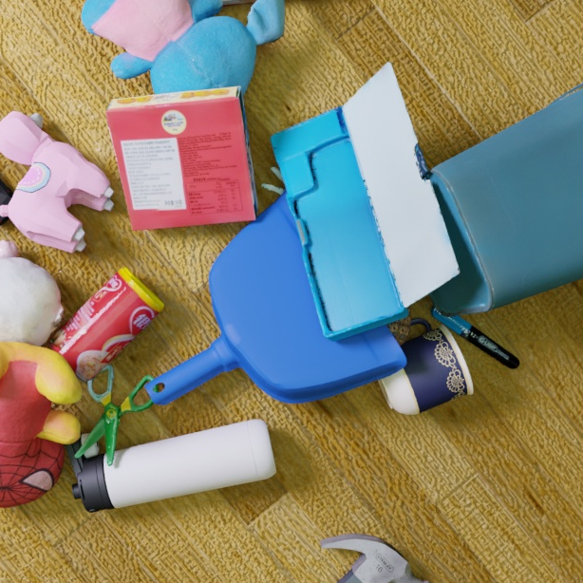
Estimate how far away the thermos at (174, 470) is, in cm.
99.2
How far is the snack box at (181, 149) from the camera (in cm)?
95.0
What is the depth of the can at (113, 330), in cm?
98.2
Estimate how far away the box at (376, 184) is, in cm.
90.8
